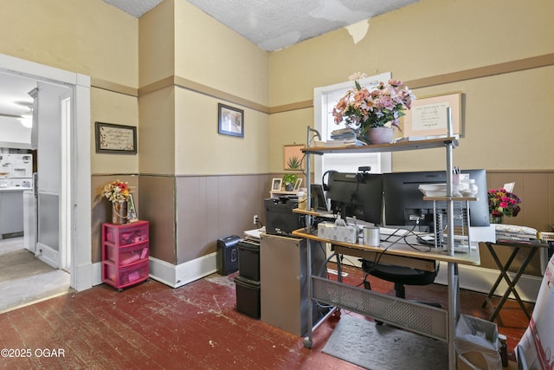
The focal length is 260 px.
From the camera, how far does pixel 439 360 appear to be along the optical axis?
1.77 metres

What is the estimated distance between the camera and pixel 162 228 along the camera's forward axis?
122 inches

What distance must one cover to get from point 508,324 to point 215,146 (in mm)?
3474

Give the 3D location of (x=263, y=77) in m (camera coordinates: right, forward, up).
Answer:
(-0.22, 4.21, 1.76)

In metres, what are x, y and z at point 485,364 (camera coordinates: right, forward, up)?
(1.21, 1.50, -1.04)

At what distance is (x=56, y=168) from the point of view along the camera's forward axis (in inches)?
138

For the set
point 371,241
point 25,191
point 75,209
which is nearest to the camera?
point 371,241

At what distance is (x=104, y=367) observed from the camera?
1.72 m

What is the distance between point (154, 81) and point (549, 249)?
4358mm

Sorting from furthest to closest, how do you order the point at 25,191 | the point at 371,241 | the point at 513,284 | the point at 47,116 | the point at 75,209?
the point at 25,191
the point at 47,116
the point at 75,209
the point at 513,284
the point at 371,241

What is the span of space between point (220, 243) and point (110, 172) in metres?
1.59

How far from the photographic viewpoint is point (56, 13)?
2635 millimetres

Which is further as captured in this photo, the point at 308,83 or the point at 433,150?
the point at 308,83

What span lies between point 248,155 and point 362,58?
206 cm

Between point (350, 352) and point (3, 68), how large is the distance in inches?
148

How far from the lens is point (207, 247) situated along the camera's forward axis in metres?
3.31

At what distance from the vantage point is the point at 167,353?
1.86m

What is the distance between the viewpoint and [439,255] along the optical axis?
4.79 feet

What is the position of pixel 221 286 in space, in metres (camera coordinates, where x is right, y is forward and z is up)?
(-0.65, 2.99, -1.18)

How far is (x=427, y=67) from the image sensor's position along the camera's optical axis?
301 cm

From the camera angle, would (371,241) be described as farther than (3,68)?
No

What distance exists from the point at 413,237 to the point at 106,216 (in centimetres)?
328

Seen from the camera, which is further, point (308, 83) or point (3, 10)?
point (308, 83)
